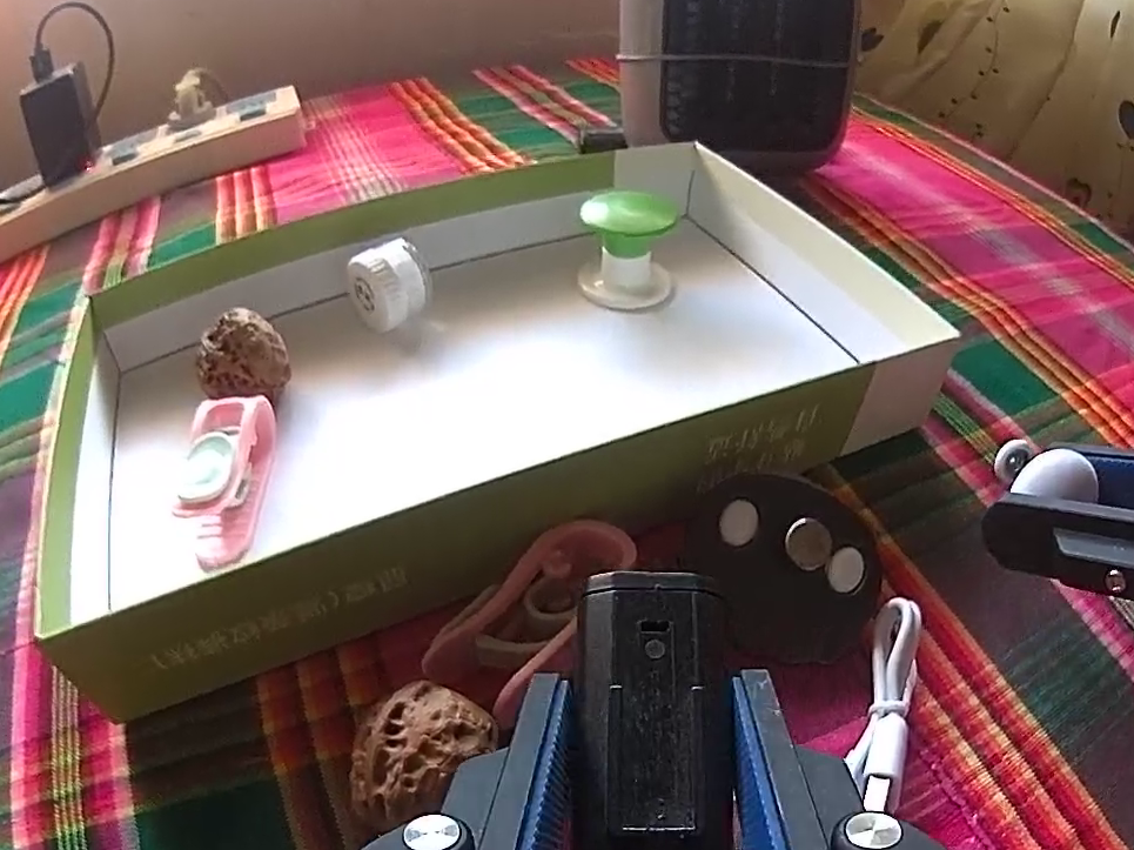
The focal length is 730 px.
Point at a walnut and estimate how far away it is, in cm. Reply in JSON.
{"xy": [414, 741], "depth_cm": 11.3}
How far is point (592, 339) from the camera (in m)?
0.23
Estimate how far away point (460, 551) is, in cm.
14.6
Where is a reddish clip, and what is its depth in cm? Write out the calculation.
Location: (518, 624)
Opposite edges: (484, 669), (615, 528)
Apparent span = √((615 - 484)² + (669 - 528)²) = 192 px
Actual span ≈ 4.1 cm
Depth = focal length × actual span / apparent span = 730 × 4.1 / 192 = 15.6 cm
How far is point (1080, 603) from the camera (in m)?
0.17
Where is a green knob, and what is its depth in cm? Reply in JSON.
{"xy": [630, 221], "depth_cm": 22.3}
